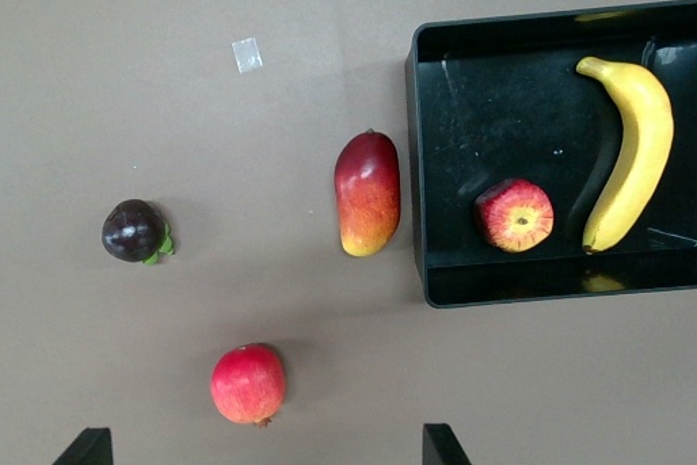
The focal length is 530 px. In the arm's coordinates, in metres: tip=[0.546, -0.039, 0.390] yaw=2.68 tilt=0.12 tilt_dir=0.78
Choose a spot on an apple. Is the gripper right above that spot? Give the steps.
Apple: at (514, 209)
Where the gripper would land: (308, 222)
Gap right in the image ≈ 0.191 m
Gap up in the image ≈ 0.020 m
Image right, in the arm's axes = (cos(yaw), sin(yaw)) = (cos(2.68), sin(2.68)) = (-0.895, 0.445)
Image up, in the arm's axes = (-sin(yaw), cos(yaw)) = (-0.445, -0.895)
Move = gap right × image right + gap up × image up = 0.191 × (-0.895, 0.445) + 0.020 × (-0.445, -0.895) = (-0.180, 0.067) m
Goal = tip + move = (0.546, -0.039) + (-0.180, 0.067) = (0.366, 0.028) m
Length of the move = √((-0.180)² + 0.067²) = 0.192 m
Lined up (within 0.02 m)? 0.192 ≥ 0.02, so no
